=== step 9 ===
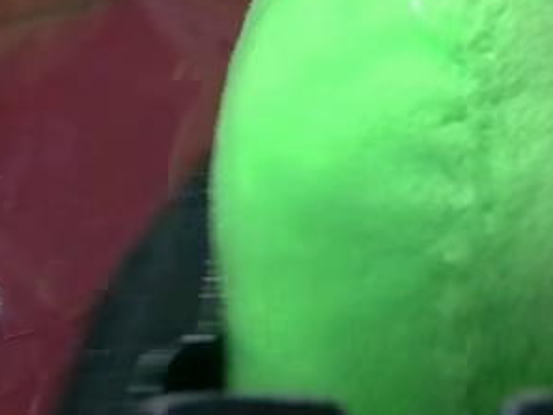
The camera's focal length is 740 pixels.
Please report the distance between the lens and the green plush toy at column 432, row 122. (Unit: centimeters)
5.9 cm
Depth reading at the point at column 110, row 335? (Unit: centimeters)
6.8 cm
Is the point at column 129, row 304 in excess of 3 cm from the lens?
yes
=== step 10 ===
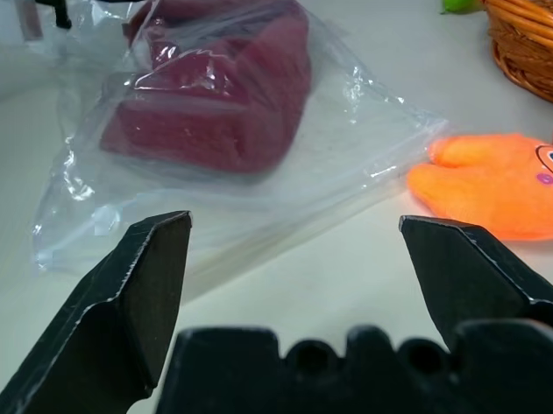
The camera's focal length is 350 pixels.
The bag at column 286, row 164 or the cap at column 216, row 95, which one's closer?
the cap
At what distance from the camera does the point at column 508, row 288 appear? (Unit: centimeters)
6.2 cm
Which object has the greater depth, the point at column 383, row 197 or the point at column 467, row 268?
the point at column 383, row 197
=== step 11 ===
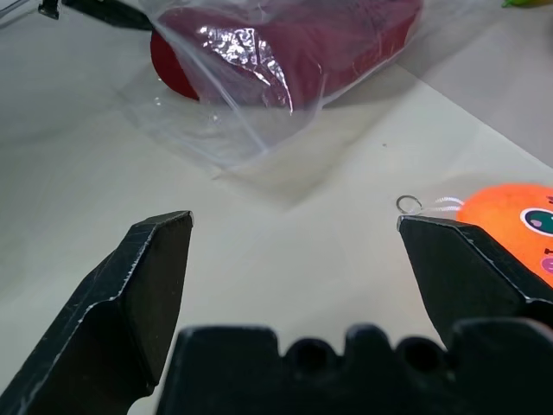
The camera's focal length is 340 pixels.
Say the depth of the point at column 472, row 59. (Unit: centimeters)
31.9 cm
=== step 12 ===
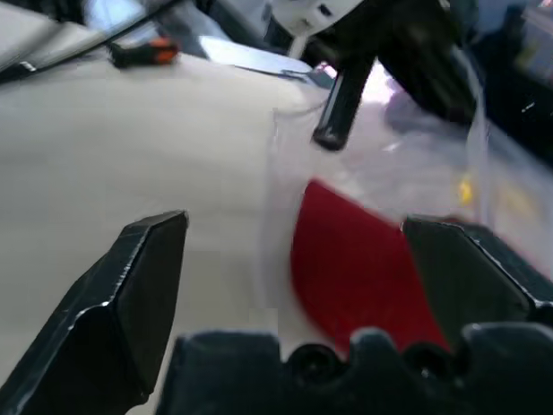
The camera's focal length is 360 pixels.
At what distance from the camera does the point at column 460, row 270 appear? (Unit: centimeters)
7.5 cm
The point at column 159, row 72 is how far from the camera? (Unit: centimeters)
42.4 cm
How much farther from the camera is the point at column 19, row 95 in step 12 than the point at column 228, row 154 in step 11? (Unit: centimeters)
3.9 cm
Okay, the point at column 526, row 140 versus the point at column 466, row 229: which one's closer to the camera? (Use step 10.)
the point at column 466, row 229
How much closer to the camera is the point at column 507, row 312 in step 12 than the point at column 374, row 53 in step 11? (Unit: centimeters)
21.5 cm
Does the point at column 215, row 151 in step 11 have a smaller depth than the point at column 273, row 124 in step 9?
no
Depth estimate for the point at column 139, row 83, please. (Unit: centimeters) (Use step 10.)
22.7 cm
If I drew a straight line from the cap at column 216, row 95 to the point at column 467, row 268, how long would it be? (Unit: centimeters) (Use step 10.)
19.1 cm
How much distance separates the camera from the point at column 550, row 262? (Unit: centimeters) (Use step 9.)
5.9 cm
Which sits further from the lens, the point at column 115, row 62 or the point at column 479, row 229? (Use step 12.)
the point at column 115, row 62
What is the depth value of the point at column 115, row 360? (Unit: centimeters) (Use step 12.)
6.1 cm
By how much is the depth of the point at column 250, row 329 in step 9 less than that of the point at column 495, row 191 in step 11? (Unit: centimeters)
11.6 cm
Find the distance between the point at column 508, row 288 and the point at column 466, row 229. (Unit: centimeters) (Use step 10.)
1.7 cm
